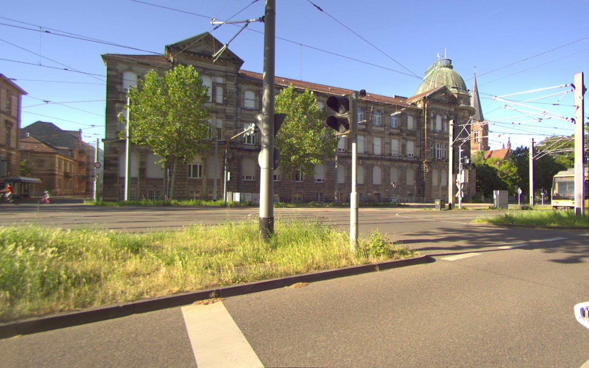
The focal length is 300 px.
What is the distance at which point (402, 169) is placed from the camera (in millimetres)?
50333

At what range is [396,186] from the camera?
4997 centimetres

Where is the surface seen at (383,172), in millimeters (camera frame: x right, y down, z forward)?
(14059, -2139, 48716)

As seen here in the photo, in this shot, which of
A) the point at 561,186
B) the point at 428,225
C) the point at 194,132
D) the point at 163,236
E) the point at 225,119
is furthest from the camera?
the point at 225,119

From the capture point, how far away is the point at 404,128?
50650 millimetres

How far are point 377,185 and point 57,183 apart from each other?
70.1m

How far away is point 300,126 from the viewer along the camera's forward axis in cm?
3593

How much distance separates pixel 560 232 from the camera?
10.6 m

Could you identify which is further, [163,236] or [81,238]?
[163,236]

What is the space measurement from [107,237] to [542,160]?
93183 millimetres

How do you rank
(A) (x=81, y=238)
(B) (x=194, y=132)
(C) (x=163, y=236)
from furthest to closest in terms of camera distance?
1. (B) (x=194, y=132)
2. (C) (x=163, y=236)
3. (A) (x=81, y=238)

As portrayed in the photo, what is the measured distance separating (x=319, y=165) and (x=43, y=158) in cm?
6171

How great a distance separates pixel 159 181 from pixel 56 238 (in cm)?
3182

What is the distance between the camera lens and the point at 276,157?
7210mm

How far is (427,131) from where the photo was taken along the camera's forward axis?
51.6 metres

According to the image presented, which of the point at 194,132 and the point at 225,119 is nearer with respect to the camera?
the point at 194,132

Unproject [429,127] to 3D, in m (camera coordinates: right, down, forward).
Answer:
(23.27, -9.90, 52.80)

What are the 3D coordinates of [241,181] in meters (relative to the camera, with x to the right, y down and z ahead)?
(-7.14, -0.56, 39.13)

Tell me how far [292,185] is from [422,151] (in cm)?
2850

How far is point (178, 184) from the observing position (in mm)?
34693

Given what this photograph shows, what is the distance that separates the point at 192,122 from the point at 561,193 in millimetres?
30227

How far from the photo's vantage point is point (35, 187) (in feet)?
180

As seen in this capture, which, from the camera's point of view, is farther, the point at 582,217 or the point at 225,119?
the point at 225,119
